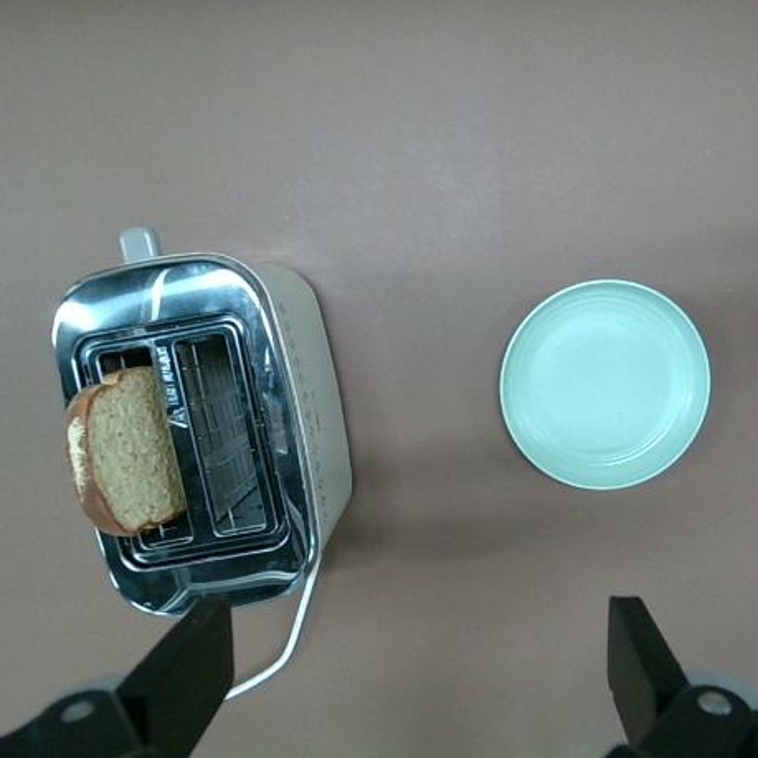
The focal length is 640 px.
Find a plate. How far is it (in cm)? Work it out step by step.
Location: (606, 370)
Endpoints: (605, 279), (605, 489)
Size in the image = 489 − 279 = 210 px
Real size ≈ 20.0 cm
Depth = focal length × real size / size in the image = 640 × 20.0 / 210 = 61.0 cm
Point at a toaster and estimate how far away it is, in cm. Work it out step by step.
Location: (228, 329)
Endpoints: (169, 255), (250, 603)
Size in the image = √((250 − 169)² + (603 − 255)²) = 357 px
Real size ≈ 24.6 cm
Depth = focal length × real size / size in the image = 640 × 24.6 / 357 = 44.1 cm
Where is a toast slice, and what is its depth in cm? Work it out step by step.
Location: (121, 451)
Endpoints: (105, 376), (138, 531)
Size in the image = √((138 − 105)² + (531 − 376)²) = 158 px
Real size ≈ 10.4 cm
Depth = focal length × real size / size in the image = 640 × 10.4 / 158 = 42.1 cm
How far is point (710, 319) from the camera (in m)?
0.616
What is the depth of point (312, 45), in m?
0.579
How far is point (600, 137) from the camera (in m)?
0.594
